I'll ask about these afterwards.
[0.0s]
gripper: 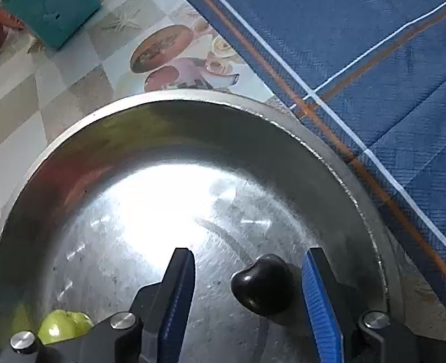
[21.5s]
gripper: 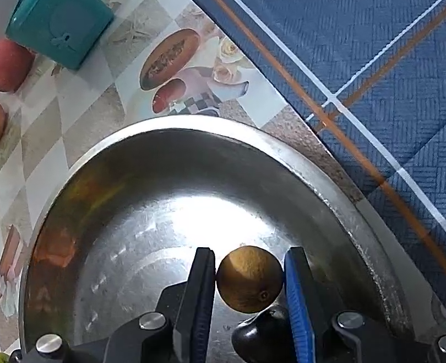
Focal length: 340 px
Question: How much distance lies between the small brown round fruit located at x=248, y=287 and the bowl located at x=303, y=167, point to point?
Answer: About 0.048 m apart.

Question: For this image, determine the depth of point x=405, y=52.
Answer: 0.141 m or so.

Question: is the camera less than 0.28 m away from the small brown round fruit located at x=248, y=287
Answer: yep

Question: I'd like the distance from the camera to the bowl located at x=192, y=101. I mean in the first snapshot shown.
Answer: It's roughly 0.175 m from the lens.

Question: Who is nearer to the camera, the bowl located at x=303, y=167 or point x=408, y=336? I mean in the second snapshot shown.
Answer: Point x=408, y=336 is the nearer one.

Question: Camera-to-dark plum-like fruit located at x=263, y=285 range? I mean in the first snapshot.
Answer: Estimated at 0.145 m.

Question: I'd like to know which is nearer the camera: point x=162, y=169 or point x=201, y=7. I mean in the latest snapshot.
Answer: Point x=162, y=169.

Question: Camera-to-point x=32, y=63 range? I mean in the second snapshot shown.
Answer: I'd say 0.372 m.

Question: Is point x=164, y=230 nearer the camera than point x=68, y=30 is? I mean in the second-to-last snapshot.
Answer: yep

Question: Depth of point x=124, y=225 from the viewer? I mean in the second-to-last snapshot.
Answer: The depth is 0.199 m.

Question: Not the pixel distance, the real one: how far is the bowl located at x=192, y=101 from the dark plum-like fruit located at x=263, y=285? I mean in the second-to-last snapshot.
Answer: About 0.100 m.

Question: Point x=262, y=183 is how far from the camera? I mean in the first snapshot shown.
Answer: Depth: 0.181 m.

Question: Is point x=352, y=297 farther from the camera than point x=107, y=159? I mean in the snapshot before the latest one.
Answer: nope

